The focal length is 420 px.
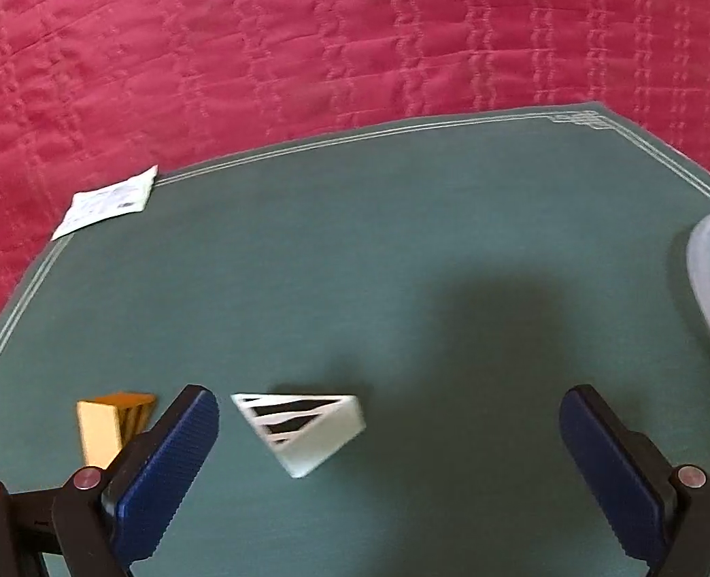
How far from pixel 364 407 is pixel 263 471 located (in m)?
0.06

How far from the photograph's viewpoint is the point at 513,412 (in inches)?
7.35

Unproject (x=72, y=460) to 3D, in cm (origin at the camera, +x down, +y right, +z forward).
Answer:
(10.6, -17.3, 19.7)

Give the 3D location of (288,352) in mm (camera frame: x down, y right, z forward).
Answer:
(38, -40, 243)

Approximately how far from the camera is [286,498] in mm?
173

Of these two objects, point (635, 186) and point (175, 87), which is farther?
point (175, 87)

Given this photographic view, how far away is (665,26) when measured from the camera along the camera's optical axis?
0.45 metres

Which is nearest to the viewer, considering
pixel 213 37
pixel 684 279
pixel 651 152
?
pixel 684 279

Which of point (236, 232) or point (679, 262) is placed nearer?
point (679, 262)

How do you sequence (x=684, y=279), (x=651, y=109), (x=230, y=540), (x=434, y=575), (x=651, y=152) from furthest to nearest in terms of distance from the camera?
(x=651, y=109), (x=651, y=152), (x=684, y=279), (x=230, y=540), (x=434, y=575)

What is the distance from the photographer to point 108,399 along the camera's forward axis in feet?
0.67

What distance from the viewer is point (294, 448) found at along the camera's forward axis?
0.17 m

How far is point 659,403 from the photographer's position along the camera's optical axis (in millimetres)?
167

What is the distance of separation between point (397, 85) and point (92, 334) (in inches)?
18.31

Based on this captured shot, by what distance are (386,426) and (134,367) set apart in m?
0.17

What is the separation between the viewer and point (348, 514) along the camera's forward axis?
0.536 ft

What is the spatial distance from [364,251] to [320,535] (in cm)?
20.1

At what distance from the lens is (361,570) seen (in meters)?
0.14

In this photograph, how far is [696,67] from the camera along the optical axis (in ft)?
1.59

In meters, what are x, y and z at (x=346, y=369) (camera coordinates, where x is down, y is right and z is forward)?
(0.044, -0.005, 0.227)

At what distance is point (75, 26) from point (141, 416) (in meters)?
0.54

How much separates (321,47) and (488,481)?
0.51m

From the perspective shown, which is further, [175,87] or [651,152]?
[175,87]
